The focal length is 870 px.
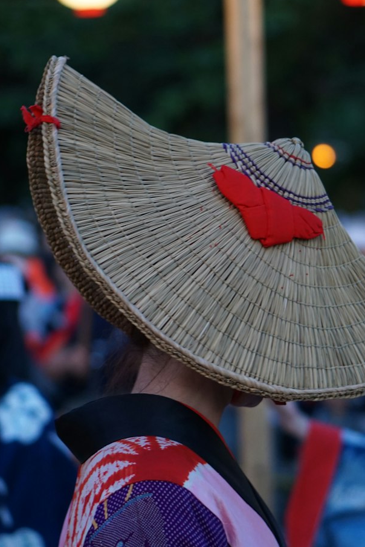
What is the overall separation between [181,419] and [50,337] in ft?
16.7

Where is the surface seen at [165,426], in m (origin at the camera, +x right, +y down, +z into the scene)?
(-0.02, 0.23, 1.29)

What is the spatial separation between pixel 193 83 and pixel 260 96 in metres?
2.45

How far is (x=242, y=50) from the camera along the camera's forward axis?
395cm

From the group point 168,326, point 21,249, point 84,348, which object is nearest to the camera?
point 168,326

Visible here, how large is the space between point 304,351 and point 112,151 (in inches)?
16.2

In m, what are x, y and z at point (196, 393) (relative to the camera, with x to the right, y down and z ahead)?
(0.02, 0.19, 1.37)

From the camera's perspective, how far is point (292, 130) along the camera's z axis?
7.59 m

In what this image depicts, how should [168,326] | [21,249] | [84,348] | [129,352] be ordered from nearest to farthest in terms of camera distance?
[168,326] → [129,352] → [84,348] → [21,249]

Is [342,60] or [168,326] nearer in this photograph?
[168,326]

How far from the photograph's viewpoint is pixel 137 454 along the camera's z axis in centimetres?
123

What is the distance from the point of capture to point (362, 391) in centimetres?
123

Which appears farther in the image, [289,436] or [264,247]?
[289,436]

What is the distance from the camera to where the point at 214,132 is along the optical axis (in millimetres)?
6709

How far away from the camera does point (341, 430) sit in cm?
345

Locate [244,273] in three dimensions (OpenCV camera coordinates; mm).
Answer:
(90, 0, 1260)

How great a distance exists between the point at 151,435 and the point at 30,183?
45cm

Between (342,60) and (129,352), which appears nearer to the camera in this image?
(129,352)

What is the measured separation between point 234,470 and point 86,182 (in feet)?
1.62

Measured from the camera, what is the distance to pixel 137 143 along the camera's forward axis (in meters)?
1.35

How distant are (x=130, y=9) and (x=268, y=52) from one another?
1076mm

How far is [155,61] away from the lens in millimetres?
6577

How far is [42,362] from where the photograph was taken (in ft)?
19.9
